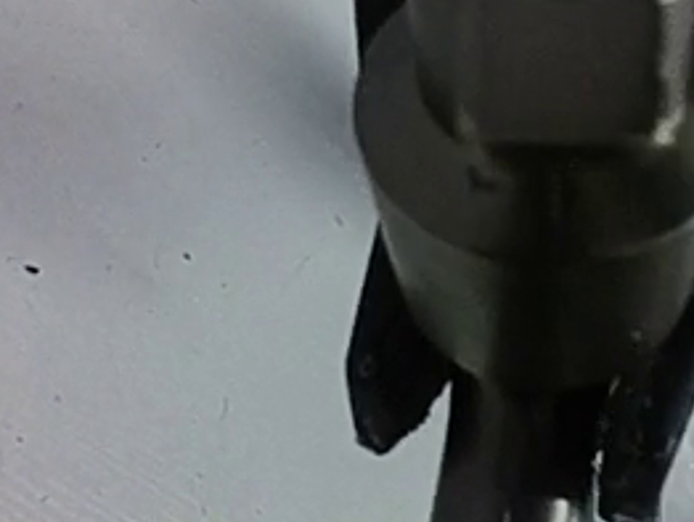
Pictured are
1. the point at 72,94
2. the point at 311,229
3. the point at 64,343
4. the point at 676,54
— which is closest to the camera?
the point at 676,54

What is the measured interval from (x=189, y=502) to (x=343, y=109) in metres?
0.285

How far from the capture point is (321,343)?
0.433 m

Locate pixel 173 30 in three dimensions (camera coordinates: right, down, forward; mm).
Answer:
(-93, -119, 460)

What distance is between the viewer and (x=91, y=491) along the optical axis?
1.003 feet

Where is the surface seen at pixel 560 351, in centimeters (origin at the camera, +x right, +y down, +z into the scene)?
(1.8, 0.8, 7.4)

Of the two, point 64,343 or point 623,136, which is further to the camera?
point 64,343

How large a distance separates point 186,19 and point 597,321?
17.21 inches

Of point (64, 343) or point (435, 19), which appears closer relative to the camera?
point (435, 19)

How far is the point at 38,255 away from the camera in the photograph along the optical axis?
1.107 ft

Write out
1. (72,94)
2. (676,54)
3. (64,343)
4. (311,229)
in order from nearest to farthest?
(676,54) → (64,343) → (72,94) → (311,229)

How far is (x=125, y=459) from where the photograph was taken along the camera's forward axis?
0.323 m

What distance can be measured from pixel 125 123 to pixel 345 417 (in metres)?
0.169

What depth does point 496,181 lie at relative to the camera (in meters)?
0.061

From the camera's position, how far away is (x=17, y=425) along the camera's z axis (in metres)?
0.297

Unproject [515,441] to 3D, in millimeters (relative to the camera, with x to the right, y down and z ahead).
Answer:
(16, 17, 83)

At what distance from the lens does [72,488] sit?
301 mm

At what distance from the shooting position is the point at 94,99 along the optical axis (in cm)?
39.7

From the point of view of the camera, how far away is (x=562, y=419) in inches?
3.27

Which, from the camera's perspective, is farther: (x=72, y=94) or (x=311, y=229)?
(x=311, y=229)

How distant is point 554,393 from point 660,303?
0.015 metres

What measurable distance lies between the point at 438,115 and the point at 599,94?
12 mm
